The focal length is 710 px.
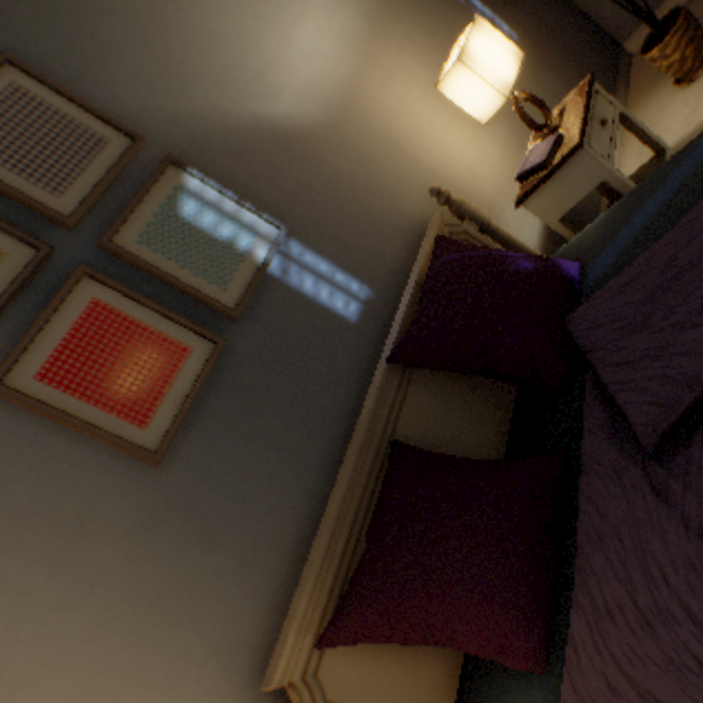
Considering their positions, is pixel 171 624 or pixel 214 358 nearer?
pixel 171 624

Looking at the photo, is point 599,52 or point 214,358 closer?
point 214,358

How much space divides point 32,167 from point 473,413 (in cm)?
121

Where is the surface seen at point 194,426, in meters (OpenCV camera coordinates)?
(-0.33, 0.17, 1.68)

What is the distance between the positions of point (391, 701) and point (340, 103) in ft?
5.92

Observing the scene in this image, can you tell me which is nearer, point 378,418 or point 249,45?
point 378,418

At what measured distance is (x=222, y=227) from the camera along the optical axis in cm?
195

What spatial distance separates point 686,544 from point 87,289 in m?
1.35

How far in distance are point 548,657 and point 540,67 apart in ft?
8.89

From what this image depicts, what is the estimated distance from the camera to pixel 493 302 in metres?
1.81

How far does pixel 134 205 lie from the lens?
1.85 meters

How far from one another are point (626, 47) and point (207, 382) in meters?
3.21

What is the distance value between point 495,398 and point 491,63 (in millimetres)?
1149

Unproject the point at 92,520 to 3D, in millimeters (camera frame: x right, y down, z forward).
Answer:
(-484, 331, 1507)

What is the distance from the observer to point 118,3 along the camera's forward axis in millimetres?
2155

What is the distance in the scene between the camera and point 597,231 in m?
2.01

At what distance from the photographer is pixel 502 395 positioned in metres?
2.02

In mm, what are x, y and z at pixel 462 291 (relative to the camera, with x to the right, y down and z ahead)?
(306, -158, 1862)

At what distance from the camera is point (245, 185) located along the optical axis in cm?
206

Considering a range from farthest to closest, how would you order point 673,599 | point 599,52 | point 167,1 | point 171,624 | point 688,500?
point 599,52, point 167,1, point 171,624, point 688,500, point 673,599

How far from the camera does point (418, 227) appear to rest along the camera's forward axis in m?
2.31

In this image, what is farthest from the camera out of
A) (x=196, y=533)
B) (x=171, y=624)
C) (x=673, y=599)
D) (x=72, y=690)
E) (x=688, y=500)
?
(x=196, y=533)

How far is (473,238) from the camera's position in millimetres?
2266
